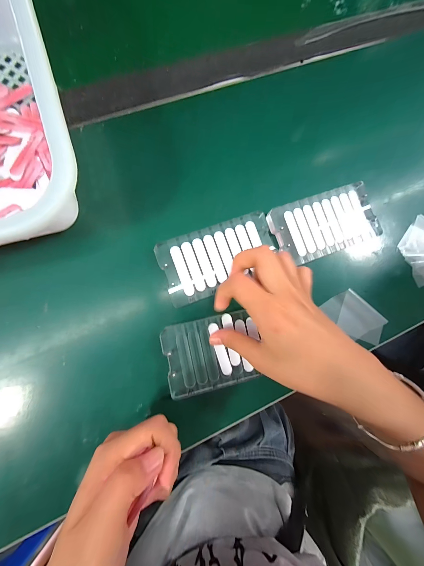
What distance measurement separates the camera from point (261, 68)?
0.846 ft

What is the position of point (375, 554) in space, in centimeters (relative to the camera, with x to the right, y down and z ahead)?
(44.4, 73.5, 57.8)

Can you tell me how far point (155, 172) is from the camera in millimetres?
254

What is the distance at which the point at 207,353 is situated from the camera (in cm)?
21.4

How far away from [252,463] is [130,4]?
656mm

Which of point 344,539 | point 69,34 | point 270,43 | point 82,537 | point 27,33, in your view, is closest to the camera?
point 82,537

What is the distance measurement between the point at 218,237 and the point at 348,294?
0.16 meters

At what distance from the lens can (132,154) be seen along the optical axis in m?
0.24

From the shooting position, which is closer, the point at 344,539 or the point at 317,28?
the point at 317,28

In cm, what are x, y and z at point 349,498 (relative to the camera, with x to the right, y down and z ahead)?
(24.6, 38.6, 38.3)

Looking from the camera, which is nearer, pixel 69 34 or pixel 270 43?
pixel 69 34

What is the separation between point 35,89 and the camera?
142mm

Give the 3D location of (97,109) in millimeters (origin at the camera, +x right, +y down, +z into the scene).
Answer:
(-123, -186, 228)

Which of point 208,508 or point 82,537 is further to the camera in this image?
point 208,508

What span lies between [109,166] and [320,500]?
664mm

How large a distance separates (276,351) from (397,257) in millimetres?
227

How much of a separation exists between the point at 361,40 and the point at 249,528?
644 mm

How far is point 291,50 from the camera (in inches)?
10.35

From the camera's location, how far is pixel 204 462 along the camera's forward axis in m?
0.32

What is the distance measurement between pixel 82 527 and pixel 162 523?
0.24 metres

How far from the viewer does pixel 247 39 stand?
26.5cm

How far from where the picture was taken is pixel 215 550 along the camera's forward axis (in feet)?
0.79

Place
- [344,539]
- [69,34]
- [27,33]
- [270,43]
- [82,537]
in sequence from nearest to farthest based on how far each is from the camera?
1. [82,537]
2. [27,33]
3. [69,34]
4. [270,43]
5. [344,539]
